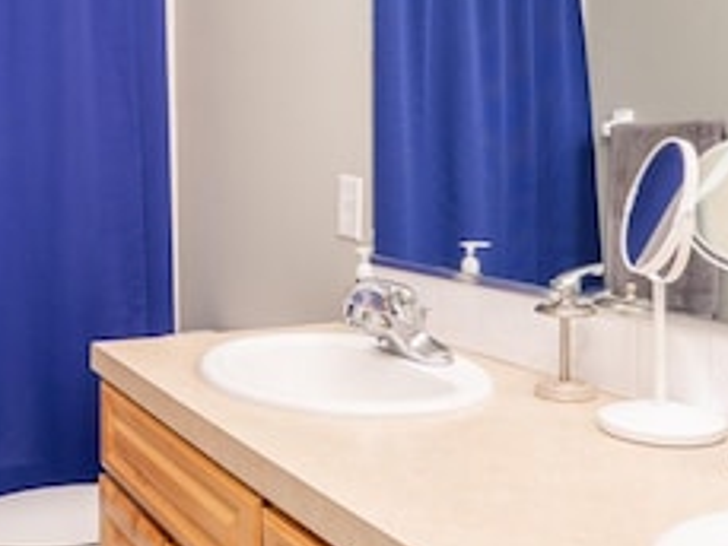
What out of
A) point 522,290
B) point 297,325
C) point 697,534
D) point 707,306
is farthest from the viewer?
point 297,325

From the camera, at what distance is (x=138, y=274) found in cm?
254

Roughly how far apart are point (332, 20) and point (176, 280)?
3.35ft

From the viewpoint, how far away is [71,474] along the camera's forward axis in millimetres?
2534

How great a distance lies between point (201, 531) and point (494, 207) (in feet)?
2.29

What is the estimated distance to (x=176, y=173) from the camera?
257 cm

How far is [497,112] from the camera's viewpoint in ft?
5.38

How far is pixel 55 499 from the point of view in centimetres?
218

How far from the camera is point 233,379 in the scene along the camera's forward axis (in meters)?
1.48

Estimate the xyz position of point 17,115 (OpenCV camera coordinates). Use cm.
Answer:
(-90, -40, 235)

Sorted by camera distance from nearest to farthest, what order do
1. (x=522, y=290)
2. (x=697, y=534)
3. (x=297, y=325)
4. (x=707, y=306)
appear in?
1. (x=697, y=534)
2. (x=707, y=306)
3. (x=522, y=290)
4. (x=297, y=325)

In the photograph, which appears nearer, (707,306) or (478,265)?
(707,306)

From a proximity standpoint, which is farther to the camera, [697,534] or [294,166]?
[294,166]

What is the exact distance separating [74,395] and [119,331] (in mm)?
204

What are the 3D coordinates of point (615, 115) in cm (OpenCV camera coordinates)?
(33, -23, 145)

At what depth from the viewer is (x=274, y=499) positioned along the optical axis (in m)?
1.11

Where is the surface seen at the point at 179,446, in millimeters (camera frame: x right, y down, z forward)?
(-262, 239, 1352)

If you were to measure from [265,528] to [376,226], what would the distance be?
79 centimetres

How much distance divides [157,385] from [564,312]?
0.57 metres

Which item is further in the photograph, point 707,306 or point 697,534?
point 707,306

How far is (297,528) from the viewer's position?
1.09m

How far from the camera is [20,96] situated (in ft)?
7.70

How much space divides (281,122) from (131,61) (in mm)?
659
